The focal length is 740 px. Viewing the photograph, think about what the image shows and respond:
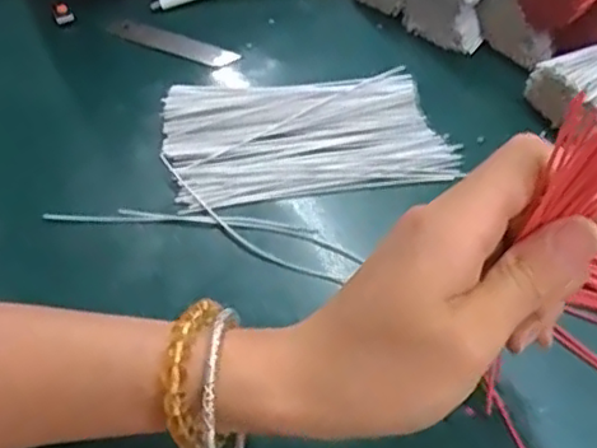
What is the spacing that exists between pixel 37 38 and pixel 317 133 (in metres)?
0.24

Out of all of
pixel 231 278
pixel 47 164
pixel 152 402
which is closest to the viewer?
pixel 152 402

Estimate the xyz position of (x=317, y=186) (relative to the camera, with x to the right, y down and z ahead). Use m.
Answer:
(0.010, -0.020, 0.394)

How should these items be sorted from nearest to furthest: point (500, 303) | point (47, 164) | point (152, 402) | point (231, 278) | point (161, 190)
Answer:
point (500, 303), point (152, 402), point (231, 278), point (161, 190), point (47, 164)

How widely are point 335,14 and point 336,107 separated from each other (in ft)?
0.36

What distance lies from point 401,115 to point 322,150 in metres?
0.05

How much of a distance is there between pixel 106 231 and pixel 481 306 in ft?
0.76

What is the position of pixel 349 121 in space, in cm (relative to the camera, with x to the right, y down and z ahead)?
(2.8, -5.7, 41.0)

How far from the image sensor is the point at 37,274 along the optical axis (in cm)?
38.1

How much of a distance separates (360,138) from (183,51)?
0.495ft

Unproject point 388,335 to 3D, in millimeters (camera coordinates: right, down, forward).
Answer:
(27, 33, 221)

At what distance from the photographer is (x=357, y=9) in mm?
489

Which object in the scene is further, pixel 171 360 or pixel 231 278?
pixel 231 278

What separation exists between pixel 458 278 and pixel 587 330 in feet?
0.41

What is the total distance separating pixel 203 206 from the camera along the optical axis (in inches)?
15.31

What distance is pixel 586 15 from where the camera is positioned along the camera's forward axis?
400 mm

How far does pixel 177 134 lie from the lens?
423 mm

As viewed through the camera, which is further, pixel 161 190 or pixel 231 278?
pixel 161 190

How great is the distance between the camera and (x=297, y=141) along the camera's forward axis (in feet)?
1.34

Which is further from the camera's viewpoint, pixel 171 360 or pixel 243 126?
pixel 243 126

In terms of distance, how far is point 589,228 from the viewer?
0.724ft

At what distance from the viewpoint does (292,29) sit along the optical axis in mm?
494

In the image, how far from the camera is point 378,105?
412mm
